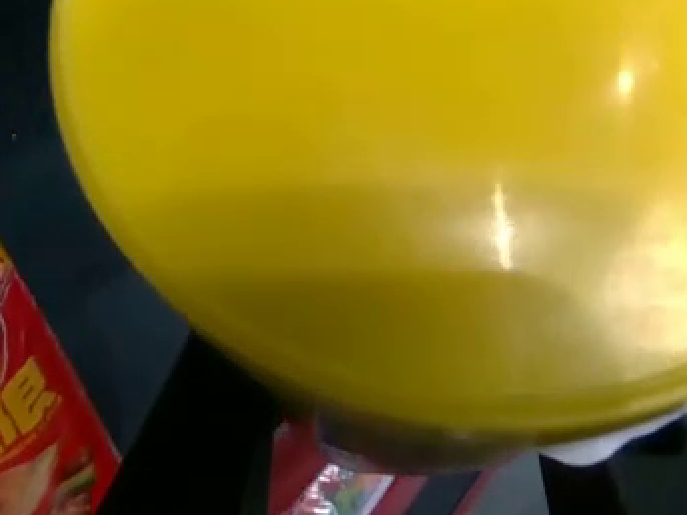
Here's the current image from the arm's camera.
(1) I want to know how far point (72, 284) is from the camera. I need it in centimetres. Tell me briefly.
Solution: From the viewpoint of this photo, point (72, 284) is 38.6 centimetres away.
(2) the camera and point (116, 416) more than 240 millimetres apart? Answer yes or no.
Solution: yes
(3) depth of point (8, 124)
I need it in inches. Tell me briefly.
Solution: Point (8, 124) is at a depth of 18.2 inches.
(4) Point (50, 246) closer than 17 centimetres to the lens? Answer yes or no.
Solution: no
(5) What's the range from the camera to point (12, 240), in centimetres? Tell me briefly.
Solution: The camera sees point (12, 240) at a depth of 41.2 centimetres.
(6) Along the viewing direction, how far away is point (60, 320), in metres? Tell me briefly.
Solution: The camera is separated from point (60, 320) by 0.369 metres.
